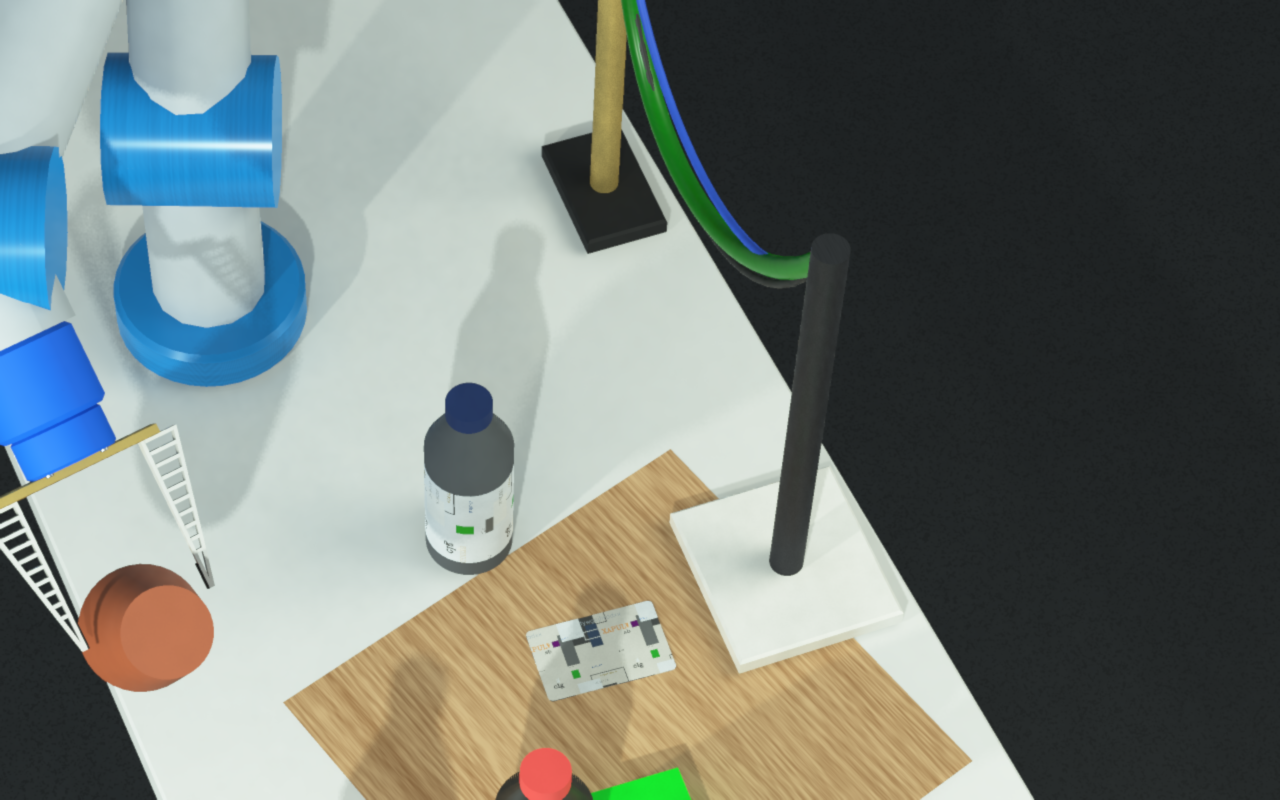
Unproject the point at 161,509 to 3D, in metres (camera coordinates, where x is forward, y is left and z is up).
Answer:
(2.220, 0.316, -0.072)

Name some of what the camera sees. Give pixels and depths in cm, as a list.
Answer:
- cup (145, 628): 187.3 cm

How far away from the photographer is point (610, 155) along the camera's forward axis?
91.94 inches

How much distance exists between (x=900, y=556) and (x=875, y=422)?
152 millimetres

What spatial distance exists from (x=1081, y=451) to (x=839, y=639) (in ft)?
3.49

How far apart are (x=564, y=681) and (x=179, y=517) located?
33.6cm

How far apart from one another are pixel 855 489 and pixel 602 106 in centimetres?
94.0

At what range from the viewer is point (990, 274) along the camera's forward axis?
3312 millimetres

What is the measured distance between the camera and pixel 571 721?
84.25 inches

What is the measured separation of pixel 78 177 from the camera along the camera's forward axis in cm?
237.7

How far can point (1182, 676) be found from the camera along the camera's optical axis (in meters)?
3.06

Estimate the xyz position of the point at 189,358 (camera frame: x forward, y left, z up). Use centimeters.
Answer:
(225.1, 30.1, 2.8)

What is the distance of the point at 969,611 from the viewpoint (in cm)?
308.7

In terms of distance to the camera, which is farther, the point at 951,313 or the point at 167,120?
the point at 951,313

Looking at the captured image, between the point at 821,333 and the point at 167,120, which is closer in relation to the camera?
the point at 821,333

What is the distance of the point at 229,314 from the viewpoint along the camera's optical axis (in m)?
2.26

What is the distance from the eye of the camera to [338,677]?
7.059 ft

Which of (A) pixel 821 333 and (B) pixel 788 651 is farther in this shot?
(B) pixel 788 651
